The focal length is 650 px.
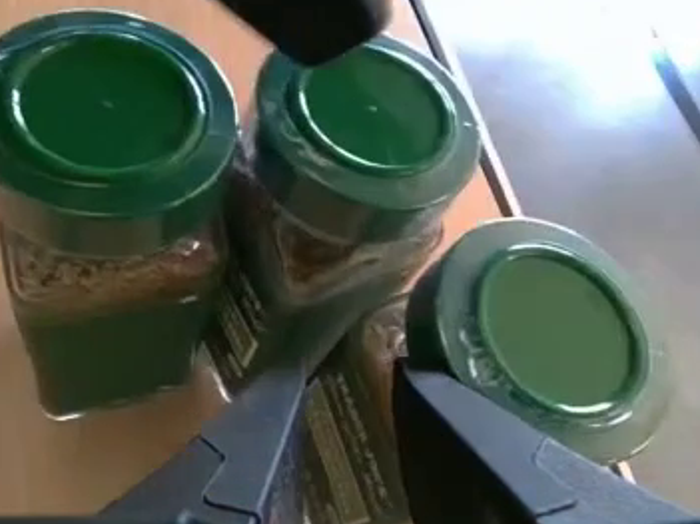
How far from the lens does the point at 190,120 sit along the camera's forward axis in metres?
0.107

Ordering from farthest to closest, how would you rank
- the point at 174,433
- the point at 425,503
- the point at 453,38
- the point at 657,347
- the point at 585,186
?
the point at 453,38, the point at 585,186, the point at 174,433, the point at 657,347, the point at 425,503

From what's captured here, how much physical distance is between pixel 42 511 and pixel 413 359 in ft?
0.391

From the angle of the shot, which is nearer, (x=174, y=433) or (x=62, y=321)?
(x=62, y=321)

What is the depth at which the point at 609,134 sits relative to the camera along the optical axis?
1693mm

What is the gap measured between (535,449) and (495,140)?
1.546m

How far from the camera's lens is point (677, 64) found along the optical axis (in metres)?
1.927

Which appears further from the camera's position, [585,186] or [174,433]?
[585,186]

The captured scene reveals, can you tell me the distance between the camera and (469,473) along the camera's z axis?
0.073m

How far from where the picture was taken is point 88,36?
10.9 centimetres

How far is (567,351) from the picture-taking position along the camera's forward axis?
11.2 cm

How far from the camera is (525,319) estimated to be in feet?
0.371

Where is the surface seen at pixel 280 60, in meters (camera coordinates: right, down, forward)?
(-0.013, -0.038, 0.121)

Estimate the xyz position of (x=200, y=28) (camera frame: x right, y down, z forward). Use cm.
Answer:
(-6.2, -9.7, 26.4)

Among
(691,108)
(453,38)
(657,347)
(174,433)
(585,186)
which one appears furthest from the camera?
(691,108)

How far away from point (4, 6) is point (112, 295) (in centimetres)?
18.3

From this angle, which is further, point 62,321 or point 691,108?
point 691,108

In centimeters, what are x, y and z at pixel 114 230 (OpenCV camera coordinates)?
(-3.7, -0.5, 9.8)

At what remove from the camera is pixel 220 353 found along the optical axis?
178 mm

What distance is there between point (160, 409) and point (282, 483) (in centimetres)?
12.8

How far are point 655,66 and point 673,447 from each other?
1105 mm

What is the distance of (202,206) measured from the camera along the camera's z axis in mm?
106

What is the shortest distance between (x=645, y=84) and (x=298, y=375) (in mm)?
1990
